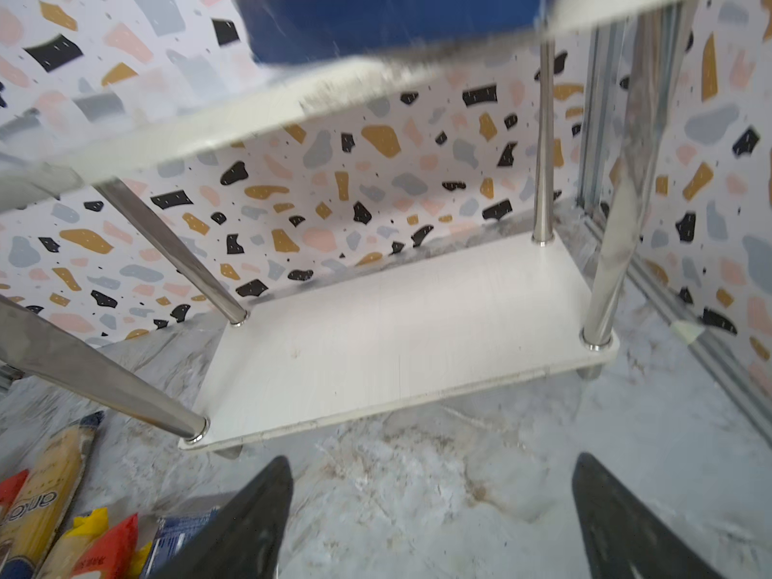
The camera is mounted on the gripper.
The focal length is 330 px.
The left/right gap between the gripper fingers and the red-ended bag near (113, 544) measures 308 millimeters left.
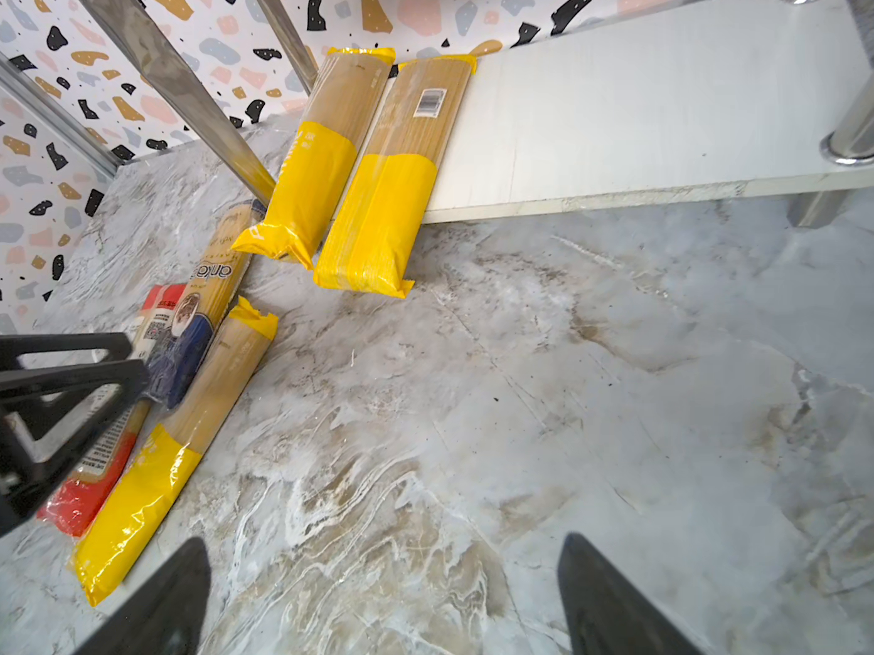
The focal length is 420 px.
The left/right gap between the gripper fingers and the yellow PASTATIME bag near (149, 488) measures 226 millimeters left.
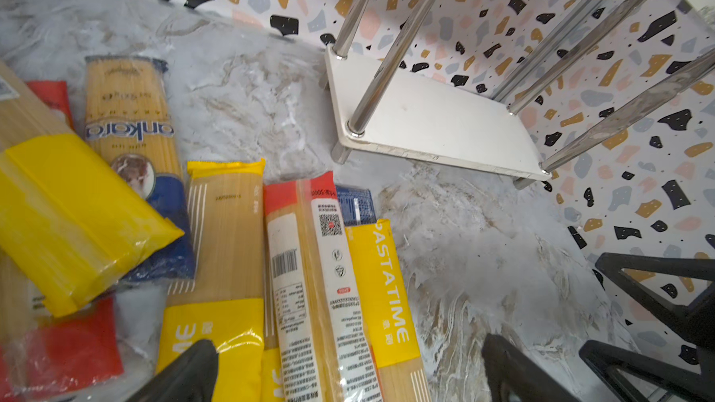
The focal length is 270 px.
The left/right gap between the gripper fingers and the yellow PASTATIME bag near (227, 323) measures 107 millimeters left.
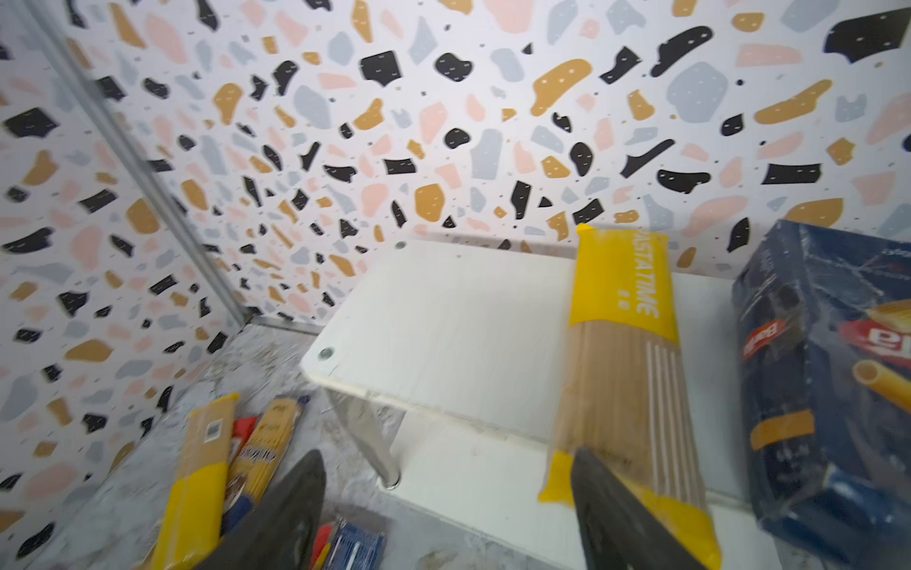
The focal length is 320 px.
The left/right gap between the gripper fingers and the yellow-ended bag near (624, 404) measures 113 millimeters right.
